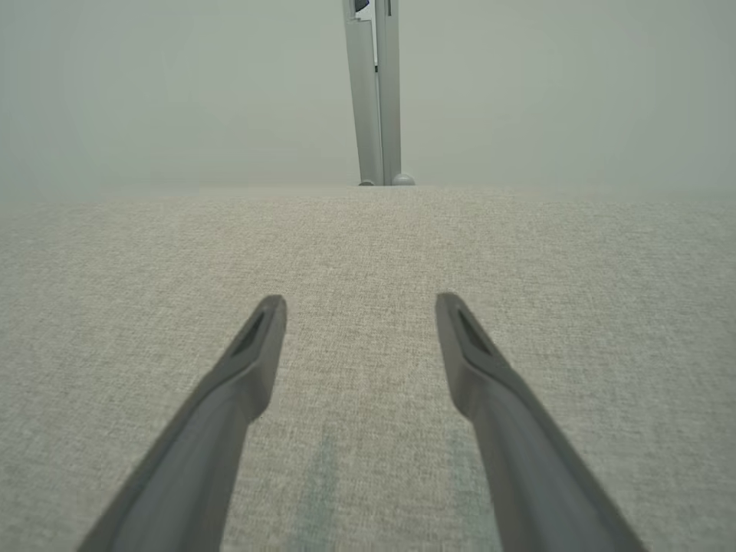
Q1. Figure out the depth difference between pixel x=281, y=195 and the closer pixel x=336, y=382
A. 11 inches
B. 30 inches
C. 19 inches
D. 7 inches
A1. D

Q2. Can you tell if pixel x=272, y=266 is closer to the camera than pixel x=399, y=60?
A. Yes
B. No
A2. A

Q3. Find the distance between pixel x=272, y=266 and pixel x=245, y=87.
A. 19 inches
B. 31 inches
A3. A

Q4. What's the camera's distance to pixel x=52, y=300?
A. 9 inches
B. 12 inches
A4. A

